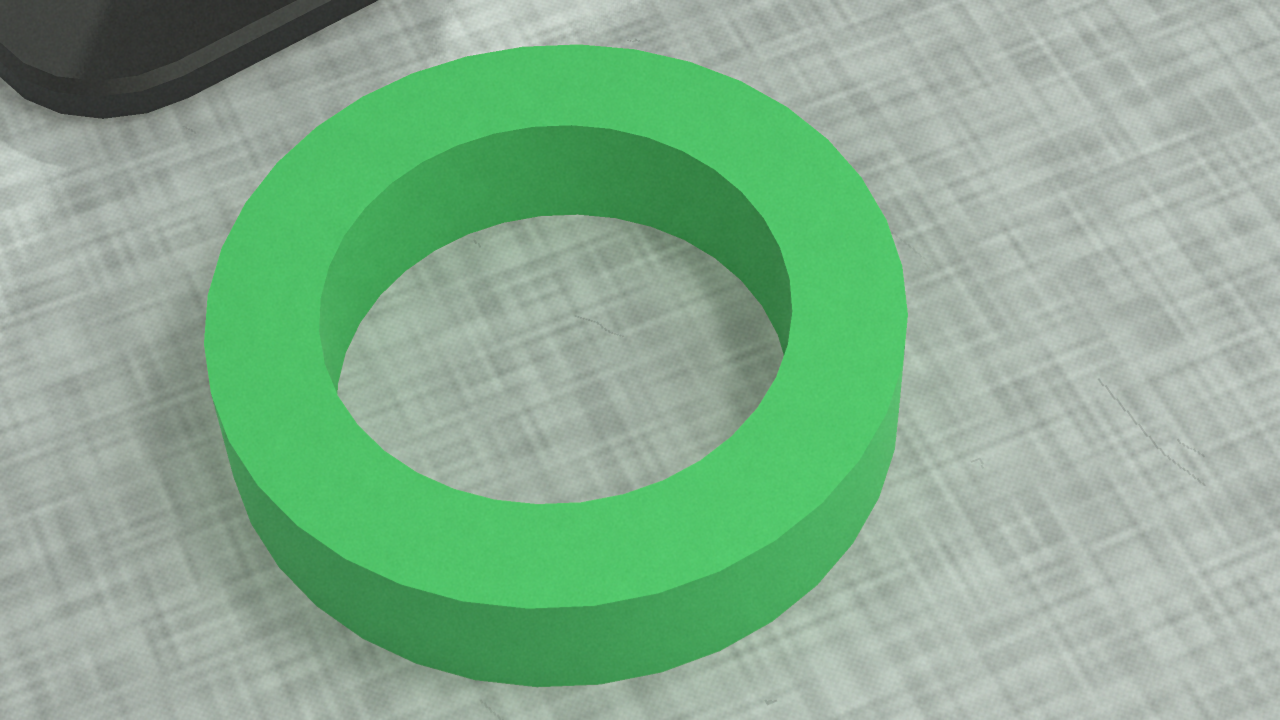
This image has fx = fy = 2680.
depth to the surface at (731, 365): 45.2 cm.
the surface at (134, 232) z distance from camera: 47.3 cm.
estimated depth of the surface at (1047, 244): 46.6 cm.
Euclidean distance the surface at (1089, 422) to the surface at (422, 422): 11.1 cm.
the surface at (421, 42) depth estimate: 49.7 cm.
